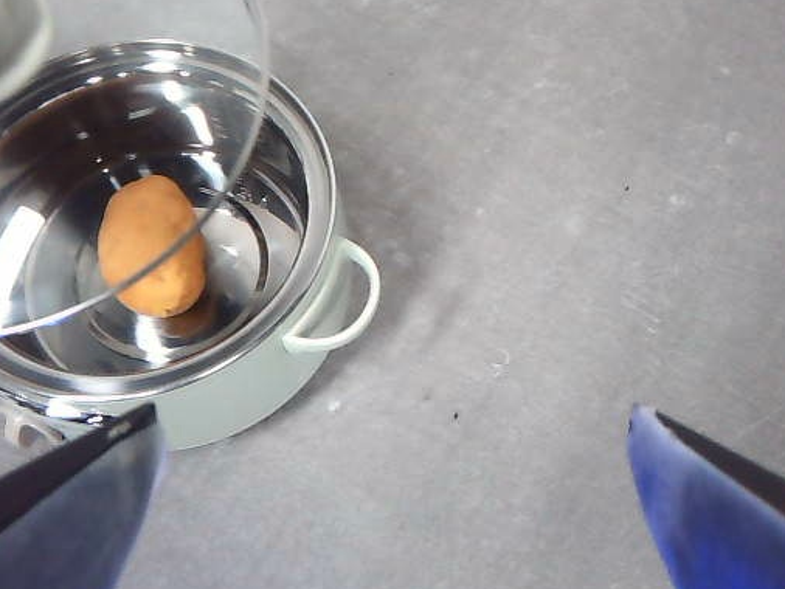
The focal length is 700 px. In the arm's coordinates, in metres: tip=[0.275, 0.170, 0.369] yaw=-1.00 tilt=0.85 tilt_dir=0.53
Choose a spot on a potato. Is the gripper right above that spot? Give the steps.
Potato: at (152, 245)
Where the gripper would land: (359, 581)
Gap right in the picture ≈ -0.132 m
Gap up in the picture ≈ 0.175 m
Picture right, in the arm's axes = (cos(yaw), sin(yaw)) = (cos(-1.00), sin(-1.00)) = (0.540, -0.841)
Picture up, in the arm's axes = (-sin(yaw), cos(yaw)) = (0.841, 0.540)
Move = gap right × picture right + gap up × picture up = -0.132 × (0.540, -0.841) + 0.175 × (0.841, 0.540) = (0.076, 0.206) m
Target = tip + move = (0.275, 0.170) + (0.076, 0.206) = (0.351, 0.376) m
Distance to move = √(0.076² + 0.206²) = 0.220 m
Lined up (within 0.02 m)? 0.220 ≥ 0.02, so no
